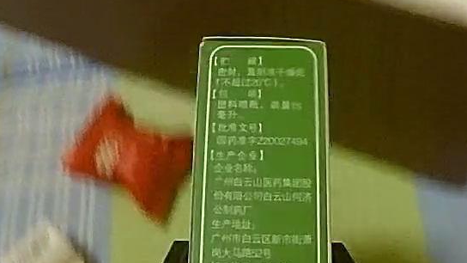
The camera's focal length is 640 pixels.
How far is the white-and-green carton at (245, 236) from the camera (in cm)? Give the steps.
True size ≈ 2.6 cm
Edges: (191, 236), (328, 236)
Size in pixels = 328 - 191 = 137 px
Distance from the camera = focal length * true size / size in pixels = 640 * 2.6 / 137 = 12.1 cm
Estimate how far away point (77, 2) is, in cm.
31.3
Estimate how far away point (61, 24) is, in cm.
34.3
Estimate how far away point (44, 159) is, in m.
0.334
